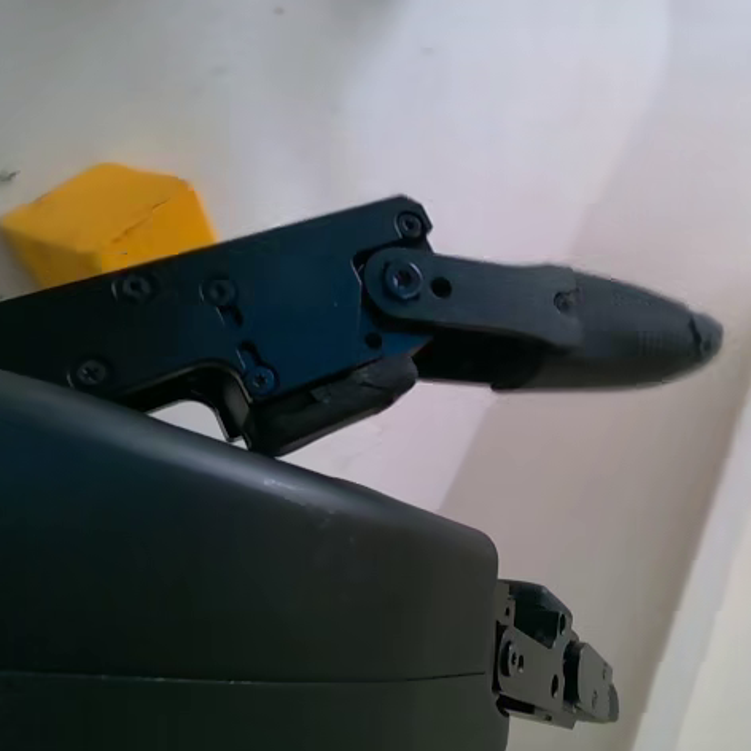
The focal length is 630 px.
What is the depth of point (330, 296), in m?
0.09
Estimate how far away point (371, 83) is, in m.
0.34
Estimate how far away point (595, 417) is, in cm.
79.6
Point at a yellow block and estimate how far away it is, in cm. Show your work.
Position in the image: (112, 218)
Edge pixels: (9, 243), (194, 194)
Size in pixels = sqrt((194 - 9)^2 + (243 - 194)^2) = 191 px
Physical size ≈ 6.3 cm
Distance from the camera = focal length * physical size / size in pixels = 630 * 6.3 / 191 = 20.8 cm
